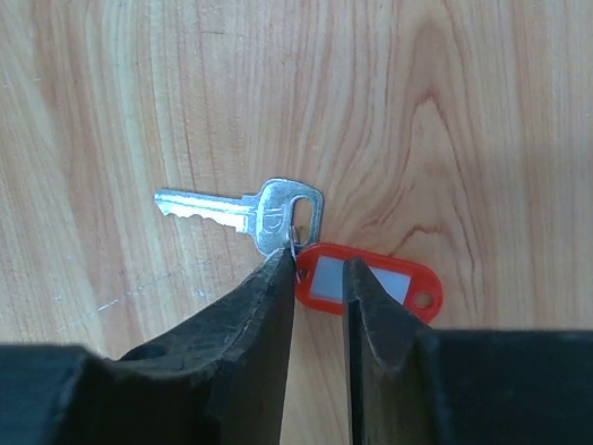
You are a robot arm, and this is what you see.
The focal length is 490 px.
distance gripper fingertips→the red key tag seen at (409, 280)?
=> I'd put it at 3.0 cm.
